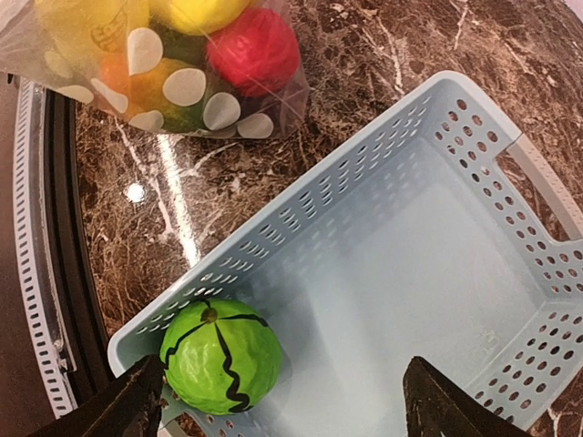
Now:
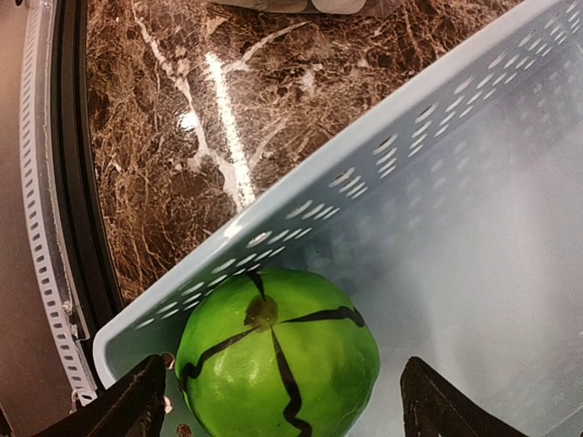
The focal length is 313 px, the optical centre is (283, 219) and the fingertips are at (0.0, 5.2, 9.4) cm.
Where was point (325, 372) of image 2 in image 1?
[243, 344]
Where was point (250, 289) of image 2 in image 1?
[202, 305]
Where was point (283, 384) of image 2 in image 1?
[222, 350]
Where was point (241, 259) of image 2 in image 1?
[197, 289]
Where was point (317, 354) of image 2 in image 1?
[238, 334]
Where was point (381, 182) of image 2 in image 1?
[279, 247]
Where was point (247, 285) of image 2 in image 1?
[201, 304]
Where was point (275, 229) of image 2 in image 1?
[215, 272]
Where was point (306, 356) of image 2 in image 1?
[232, 335]
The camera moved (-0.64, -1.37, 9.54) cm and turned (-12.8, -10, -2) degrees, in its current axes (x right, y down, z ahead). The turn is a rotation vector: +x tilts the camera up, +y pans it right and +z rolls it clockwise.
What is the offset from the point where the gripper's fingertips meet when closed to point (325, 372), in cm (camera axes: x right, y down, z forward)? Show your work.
Same point in image 1: (243, 344)
Lens distortion: large, but it mostly cancels out here
Corrected for the turn = (243, 344) rotated by (12.8, 10, 2) degrees = (296, 267)
Shift in y = 267 - 372 = -105 px
Pixels from centre = 267 - 219 = 48 px
Depth = (focal length × move down - pixels from centre × move ahead) / shift = (313 × (-1.37) - 48 × 9.54) / (-105) = (-428.81 - 457.92) / (-105) = -886.73 / (-105) = 8.4 cm
Right of the camera ≈ 1.3 cm
Down from the camera ≈ 4.5 cm
From the fingertips = (right, down, depth) - fingertips = (1.3, 4.5, 8.4) - (0.0, 5.2, 9.4) = (1.3, -0.7, -1.0) cm
If I closed now, would that point be between the fingertips? yes
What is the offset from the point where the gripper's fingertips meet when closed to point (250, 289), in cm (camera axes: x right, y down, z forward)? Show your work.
Same point in image 1: (202, 305)
Lens distortion: too large to triangulate
Depth ≈ 10.1 cm
Right of the camera = (x - centre x) × depth / focal length = (250 - 283) × 10.1 / 313 = -1.1 cm
Down from the camera = (y - centre y) × depth / focal length = (289 - 219) × 10.1 / 313 = 2.3 cm
From the fingertips = (right, down, depth) - fingertips = (-1.1, 2.3, 10.1) - (0.0, 5.2, 9.4) = (-1.1, -2.9, 0.7) cm
If I closed now, would that point be between the fingertips? no
